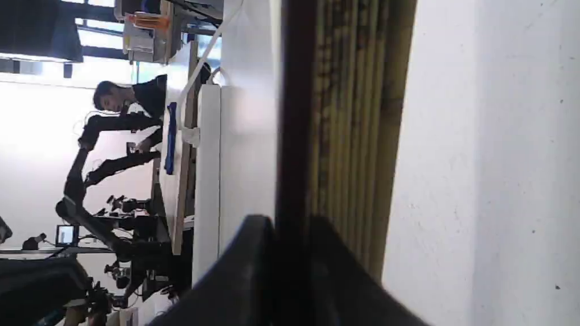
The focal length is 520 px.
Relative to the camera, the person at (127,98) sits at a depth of 338.6 cm.
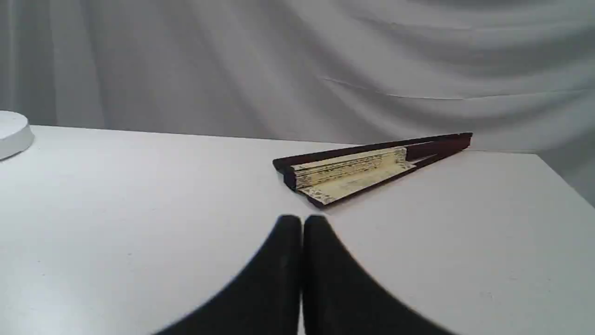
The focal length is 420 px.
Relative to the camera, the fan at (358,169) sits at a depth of 60.7 cm.
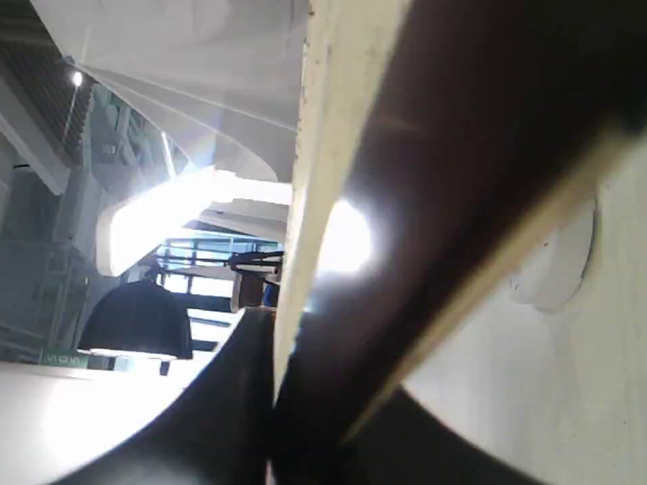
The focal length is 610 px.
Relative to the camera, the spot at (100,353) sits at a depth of 410.7 cm.
